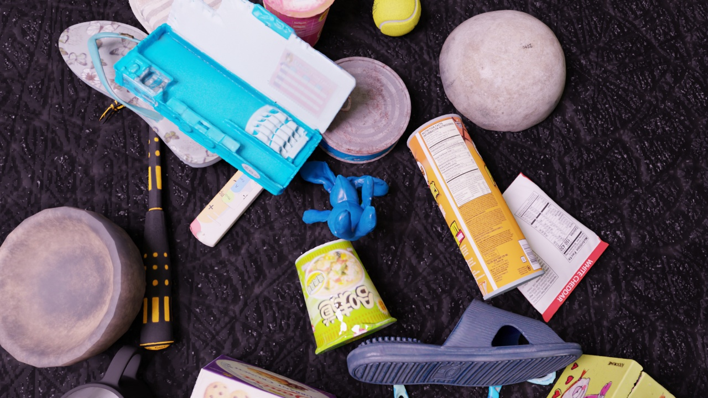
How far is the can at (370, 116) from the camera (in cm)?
65.5
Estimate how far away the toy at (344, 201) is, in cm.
59.0
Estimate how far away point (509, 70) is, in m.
0.64
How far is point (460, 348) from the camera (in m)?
0.54
